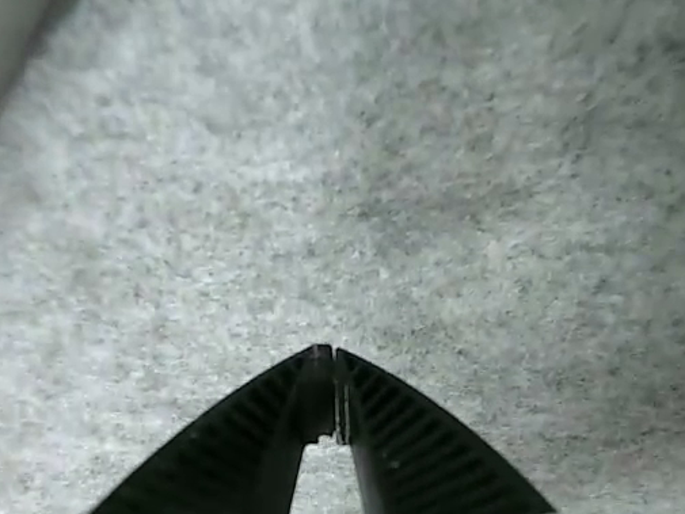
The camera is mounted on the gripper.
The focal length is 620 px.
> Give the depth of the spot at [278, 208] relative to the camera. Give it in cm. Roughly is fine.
around 13cm
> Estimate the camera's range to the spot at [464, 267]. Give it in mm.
around 136mm
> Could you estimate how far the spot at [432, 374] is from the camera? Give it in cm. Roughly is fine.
around 16cm
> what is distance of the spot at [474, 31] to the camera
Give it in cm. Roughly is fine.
around 10cm
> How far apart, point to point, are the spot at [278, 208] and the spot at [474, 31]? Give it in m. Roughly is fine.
around 0.05m
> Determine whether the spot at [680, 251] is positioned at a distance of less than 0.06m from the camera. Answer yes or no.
no
